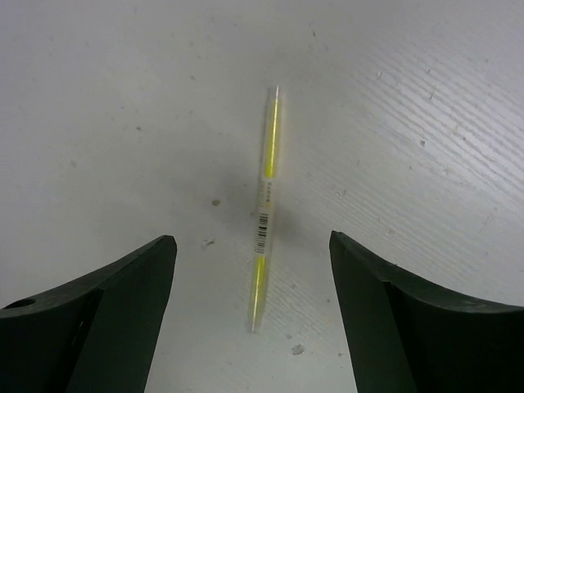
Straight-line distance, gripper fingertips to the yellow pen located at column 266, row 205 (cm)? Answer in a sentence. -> The distance from the fingertips to the yellow pen located at column 266, row 205 is 5.3cm.
